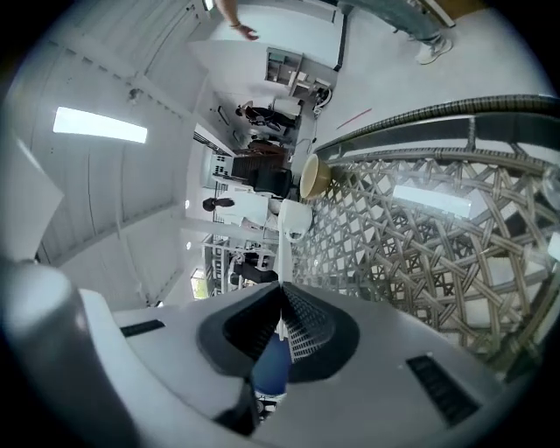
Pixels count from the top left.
1. Who is nearer to the camera, the spot at (x=307, y=188) or the spot at (x=175, y=185)?
spot at (x=307, y=188)
2. Let me know the depth of the spot at (x=330, y=185). Give it in cm. Leave out the unit.
33.0
3. Now find how far the spot at (x=403, y=181) is from the spot at (x=175, y=185). Give it in cm. Leave out the unit.
361.5
4. Does the camera see the spot at (x=338, y=143) from a shorter distance than the spot at (x=403, y=181)? True or false?
false
5. How far back from the lens is the spot at (x=178, y=299) in cm? Leave out the unit.
305.6
